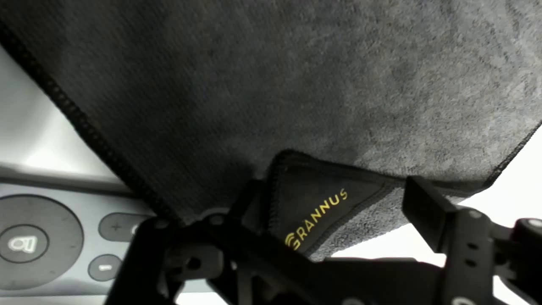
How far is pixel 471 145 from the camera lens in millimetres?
232

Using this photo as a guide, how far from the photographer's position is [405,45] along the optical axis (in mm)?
179

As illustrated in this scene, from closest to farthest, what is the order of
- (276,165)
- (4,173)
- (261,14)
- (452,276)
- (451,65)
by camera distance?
(452,276) → (4,173) → (261,14) → (276,165) → (451,65)

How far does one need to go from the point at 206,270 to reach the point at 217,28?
98 millimetres

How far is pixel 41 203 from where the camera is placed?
116 millimetres

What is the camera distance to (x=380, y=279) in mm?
88

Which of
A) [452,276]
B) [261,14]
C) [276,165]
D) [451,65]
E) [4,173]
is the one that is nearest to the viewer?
[452,276]

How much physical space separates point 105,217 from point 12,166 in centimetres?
3.7

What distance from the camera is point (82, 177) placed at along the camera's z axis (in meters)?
0.123

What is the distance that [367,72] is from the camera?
172mm

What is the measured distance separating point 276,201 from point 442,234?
76mm

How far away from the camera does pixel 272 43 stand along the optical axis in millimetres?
144

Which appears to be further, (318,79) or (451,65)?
(451,65)

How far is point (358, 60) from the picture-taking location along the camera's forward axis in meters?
0.168

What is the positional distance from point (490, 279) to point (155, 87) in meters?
0.127

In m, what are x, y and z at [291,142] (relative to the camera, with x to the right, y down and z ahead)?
(0.010, -0.006, 0.162)

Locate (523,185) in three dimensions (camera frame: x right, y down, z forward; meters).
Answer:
(0.231, 0.029, 0.286)

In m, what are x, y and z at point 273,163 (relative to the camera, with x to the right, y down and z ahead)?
(0.000, 0.005, 0.159)

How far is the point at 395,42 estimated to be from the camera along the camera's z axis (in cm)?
17.6

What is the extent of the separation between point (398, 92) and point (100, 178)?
16.4 centimetres

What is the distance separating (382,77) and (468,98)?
0.271 ft

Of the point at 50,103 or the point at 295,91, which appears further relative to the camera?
the point at 295,91

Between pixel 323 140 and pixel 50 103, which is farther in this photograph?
pixel 323 140
